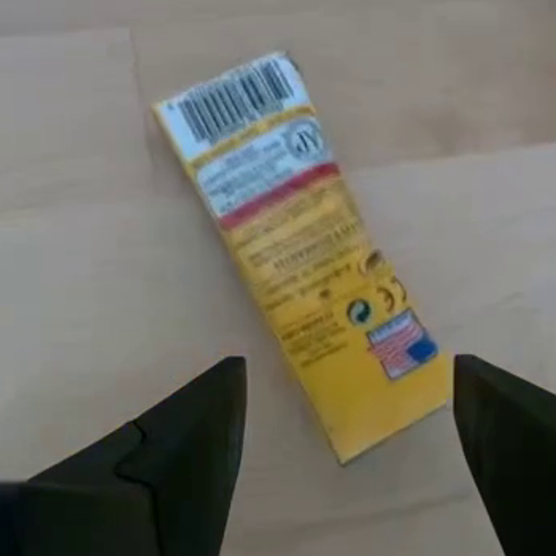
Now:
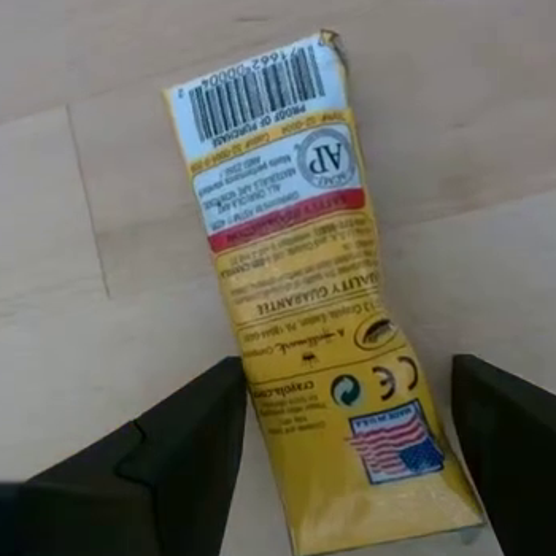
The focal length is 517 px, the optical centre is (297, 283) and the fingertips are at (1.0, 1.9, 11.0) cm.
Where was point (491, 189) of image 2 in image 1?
[441, 145]
